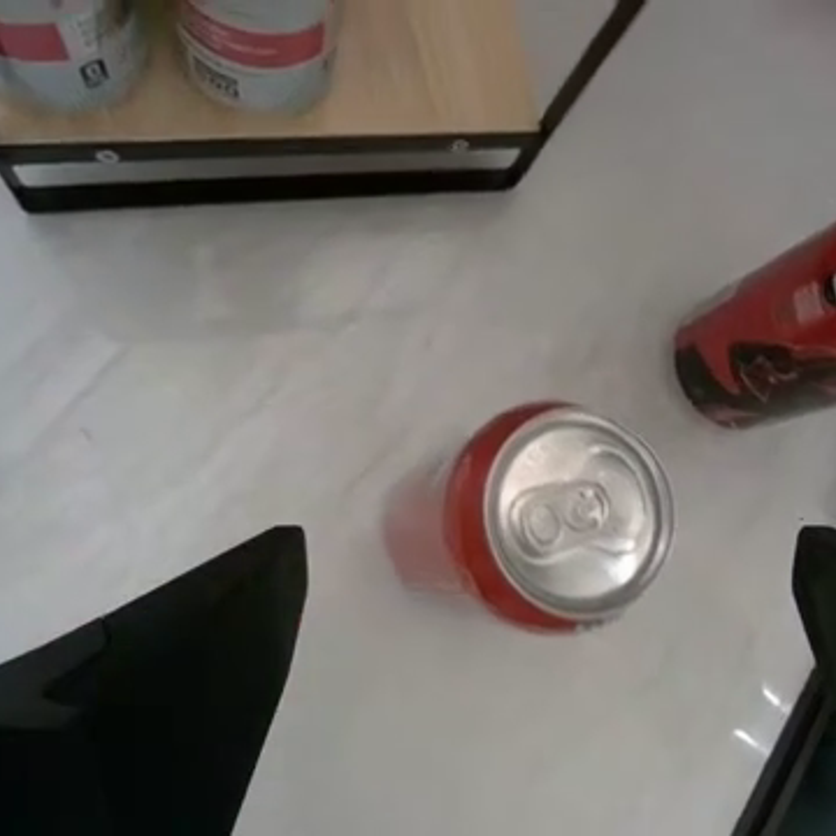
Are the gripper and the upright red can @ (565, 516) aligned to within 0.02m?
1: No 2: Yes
1: No
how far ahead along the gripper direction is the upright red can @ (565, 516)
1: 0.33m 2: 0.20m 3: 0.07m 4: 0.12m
3: 0.07m
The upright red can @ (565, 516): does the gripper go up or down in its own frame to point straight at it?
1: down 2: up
1: down
